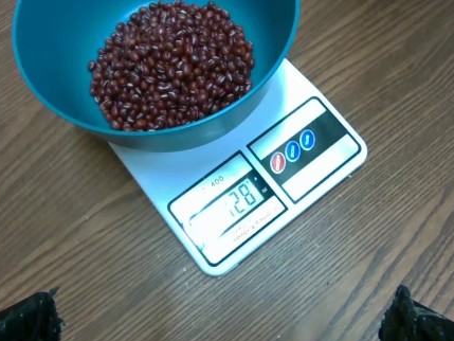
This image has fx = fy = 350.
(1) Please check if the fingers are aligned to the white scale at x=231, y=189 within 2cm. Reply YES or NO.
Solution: NO
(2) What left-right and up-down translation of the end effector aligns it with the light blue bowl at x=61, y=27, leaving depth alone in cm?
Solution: 11.1 to the left; 7.1 up
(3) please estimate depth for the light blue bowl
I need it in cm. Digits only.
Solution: 23.1
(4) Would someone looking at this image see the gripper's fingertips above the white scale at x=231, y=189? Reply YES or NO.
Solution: NO
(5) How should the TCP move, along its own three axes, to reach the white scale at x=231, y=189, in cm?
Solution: 0.4 to the right; 3.5 down; 15.3 forward
